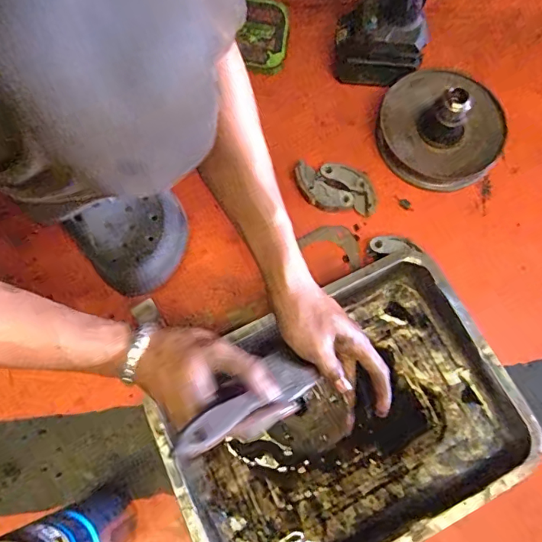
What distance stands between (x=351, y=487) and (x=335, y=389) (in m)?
0.12

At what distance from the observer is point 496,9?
67.5 centimetres

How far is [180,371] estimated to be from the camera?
1.216 ft

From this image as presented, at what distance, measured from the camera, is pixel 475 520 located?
485 mm

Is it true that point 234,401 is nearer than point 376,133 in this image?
Yes

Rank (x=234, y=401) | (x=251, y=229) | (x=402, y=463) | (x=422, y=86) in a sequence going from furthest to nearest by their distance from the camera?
1. (x=422, y=86)
2. (x=402, y=463)
3. (x=251, y=229)
4. (x=234, y=401)

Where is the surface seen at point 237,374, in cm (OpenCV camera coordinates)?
(-2.6, 8.2, 37.8)

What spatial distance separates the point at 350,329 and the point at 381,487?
18.5 cm

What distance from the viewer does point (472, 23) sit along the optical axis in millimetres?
691

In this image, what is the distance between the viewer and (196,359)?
0.37 meters

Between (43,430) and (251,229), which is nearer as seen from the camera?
(251,229)

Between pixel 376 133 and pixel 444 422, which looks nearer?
pixel 444 422

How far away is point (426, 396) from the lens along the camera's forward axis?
1.700 feet

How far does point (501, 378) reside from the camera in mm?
482

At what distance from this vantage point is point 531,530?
482mm

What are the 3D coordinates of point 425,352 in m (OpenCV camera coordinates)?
(0.176, 0.093, 0.532)

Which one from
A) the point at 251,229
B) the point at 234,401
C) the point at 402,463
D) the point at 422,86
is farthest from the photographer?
the point at 422,86

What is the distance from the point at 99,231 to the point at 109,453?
0.24 meters

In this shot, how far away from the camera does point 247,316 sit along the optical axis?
21.85 inches

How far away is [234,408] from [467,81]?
508mm

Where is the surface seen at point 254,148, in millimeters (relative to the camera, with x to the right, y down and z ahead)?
(-15, -113, 434)

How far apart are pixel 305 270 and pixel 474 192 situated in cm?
29.3

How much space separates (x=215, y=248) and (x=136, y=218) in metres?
0.10
